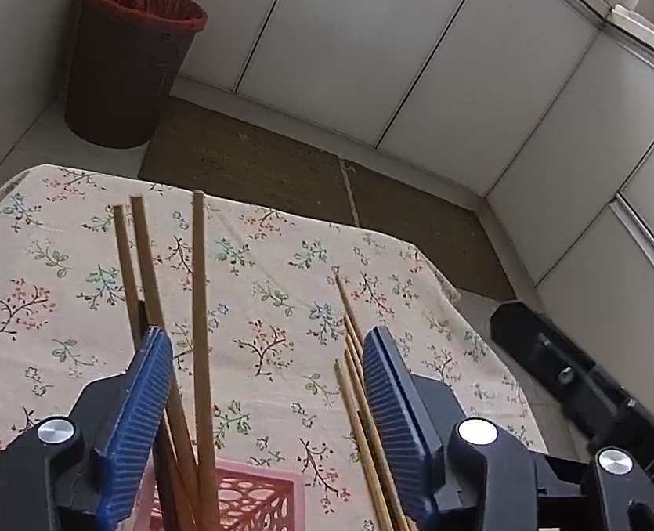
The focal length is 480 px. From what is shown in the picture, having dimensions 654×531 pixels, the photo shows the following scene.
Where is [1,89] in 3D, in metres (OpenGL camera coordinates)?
(-0.506, 0.270, -0.594)

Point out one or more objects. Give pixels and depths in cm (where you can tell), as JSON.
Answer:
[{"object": "floral-cloth table", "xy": [20, 305], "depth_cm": 31.1}, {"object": "mat", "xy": [247, 164], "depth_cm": 108.6}, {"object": "red liner", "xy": [178, 14]}]

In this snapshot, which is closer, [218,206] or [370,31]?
[218,206]

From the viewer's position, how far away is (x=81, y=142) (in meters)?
0.869

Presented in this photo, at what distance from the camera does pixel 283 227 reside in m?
0.510

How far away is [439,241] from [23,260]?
3.530 feet

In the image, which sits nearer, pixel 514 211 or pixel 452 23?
pixel 452 23

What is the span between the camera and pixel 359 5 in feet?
3.288

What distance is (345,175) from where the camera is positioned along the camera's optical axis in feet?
4.179

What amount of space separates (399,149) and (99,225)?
1.026 m

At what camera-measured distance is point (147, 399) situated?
3.73 inches

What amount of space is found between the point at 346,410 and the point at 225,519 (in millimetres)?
165

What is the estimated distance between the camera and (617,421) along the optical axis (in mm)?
114

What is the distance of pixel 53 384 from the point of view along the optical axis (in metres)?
0.285

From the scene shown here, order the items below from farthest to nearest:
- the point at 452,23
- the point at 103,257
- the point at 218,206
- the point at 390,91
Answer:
the point at 390,91 → the point at 452,23 → the point at 218,206 → the point at 103,257

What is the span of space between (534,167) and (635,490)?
134.6 cm

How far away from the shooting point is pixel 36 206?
37.6cm

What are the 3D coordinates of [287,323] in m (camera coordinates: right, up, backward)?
(-0.035, -0.052, -0.433)
